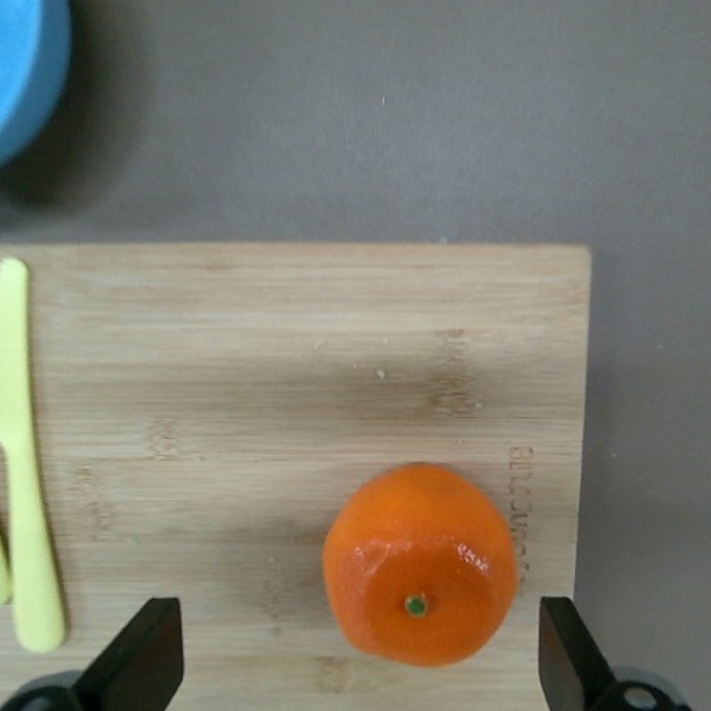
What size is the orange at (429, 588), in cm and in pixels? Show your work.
Physical span: about 7.2 cm
Opposite edges: (375, 479), (465, 658)
Apparent span = sqrt((465 - 375)^2 + (658 - 479)^2) = 200 px
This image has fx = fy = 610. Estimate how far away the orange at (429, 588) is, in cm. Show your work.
Distance from the camera = focal length * physical span / apparent span = 610 * 7.2 / 200 = 22.0 cm
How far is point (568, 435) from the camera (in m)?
0.255
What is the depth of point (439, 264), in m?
0.244
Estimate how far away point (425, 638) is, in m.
0.212
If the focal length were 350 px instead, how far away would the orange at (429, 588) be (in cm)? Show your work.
Distance from the camera = focal length * physical span / apparent span = 350 * 7.2 / 200 = 12.6 cm
